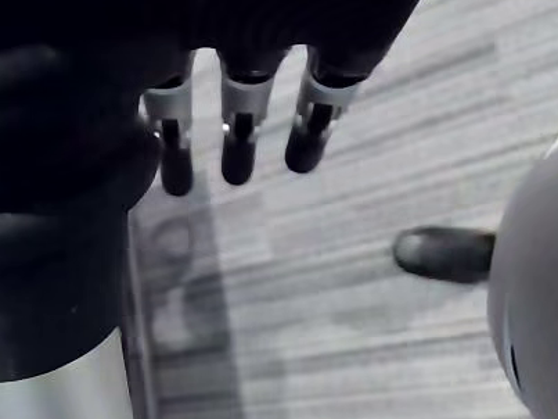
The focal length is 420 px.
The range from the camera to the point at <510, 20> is 63 cm.
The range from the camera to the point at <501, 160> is 59 cm.
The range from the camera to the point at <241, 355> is 65 cm.
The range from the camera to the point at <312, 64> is 12 cm.
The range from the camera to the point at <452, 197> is 60 cm.
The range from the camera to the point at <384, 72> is 67 cm.
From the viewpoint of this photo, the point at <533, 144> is 58 cm away.
